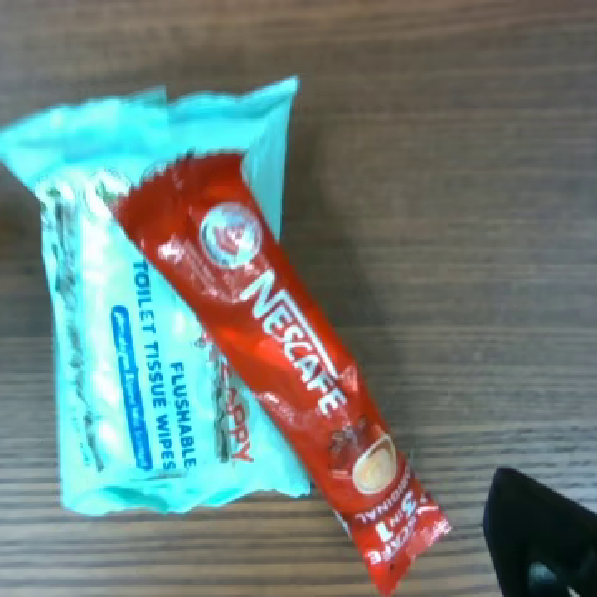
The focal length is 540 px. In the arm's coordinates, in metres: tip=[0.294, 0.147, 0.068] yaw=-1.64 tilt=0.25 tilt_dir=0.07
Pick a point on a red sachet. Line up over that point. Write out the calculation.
Red sachet: at (189, 214)
Spot straight below the gripper: (237, 389)
Offset right in the picture ≈ -0.010 m
Offset up in the picture ≈ 0.047 m
Picture right, in the arm's axes = (cos(yaw), sin(yaw)) = (cos(-1.64), sin(-1.64)) = (-0.069, -0.998)
Picture up, in the arm's axes = (-sin(yaw), cos(yaw)) = (0.998, -0.069)
Move = offset right × picture right + offset up × picture up = -0.010 × (-0.069, -0.998) + 0.047 × (0.998, -0.069) = (0.048, 0.007) m
New position = tip + move = (0.294, 0.147) + (0.048, 0.007) = (0.342, 0.154) m
Length of the move = √(0.048² + 0.007²) = 0.049 m
Already lined up (within 0.02 m)? 0.049 ≥ 0.02, so no
